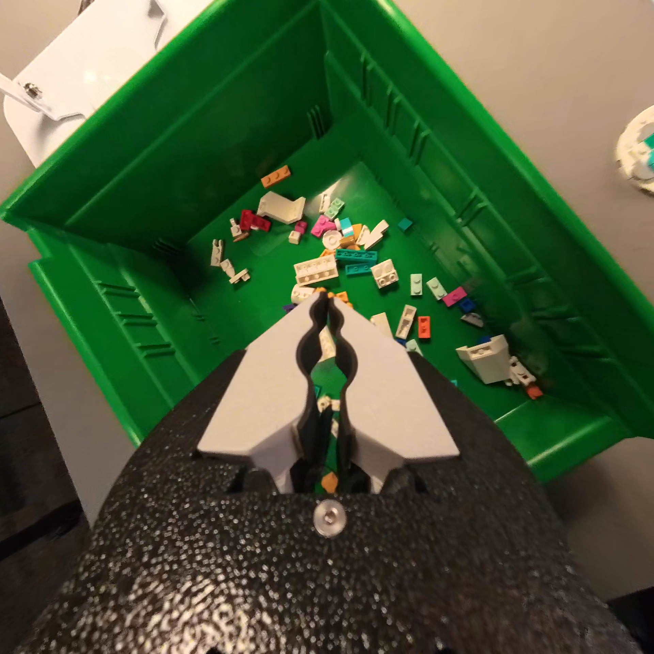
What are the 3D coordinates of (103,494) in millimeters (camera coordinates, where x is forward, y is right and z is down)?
(251, -205, 153)

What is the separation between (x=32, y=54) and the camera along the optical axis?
0.264m

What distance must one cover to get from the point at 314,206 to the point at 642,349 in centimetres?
20.8

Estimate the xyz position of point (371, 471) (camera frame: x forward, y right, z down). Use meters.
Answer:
(0.073, 0.012, 0.038)

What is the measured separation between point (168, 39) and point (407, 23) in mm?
246

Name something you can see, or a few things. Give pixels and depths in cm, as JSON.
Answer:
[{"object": "orange plate", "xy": [276, 175], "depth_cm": 22.2}, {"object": "green bin", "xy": [177, 141], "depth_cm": 16.5}, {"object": "large white wedge", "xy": [483, 359], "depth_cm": 19.0}]

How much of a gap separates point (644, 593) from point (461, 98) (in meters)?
0.416

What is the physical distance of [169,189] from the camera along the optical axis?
0.188 m

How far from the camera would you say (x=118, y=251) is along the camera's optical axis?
196 mm

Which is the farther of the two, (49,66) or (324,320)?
(49,66)

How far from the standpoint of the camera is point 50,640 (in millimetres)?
40

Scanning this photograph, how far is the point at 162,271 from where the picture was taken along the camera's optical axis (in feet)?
0.747

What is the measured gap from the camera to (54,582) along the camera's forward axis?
44.51 inches

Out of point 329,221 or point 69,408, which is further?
point 69,408

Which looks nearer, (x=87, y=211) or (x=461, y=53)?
(x=87, y=211)

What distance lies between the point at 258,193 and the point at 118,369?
0.548 feet

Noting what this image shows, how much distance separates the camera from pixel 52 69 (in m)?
0.254

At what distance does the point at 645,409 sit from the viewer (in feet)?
0.418
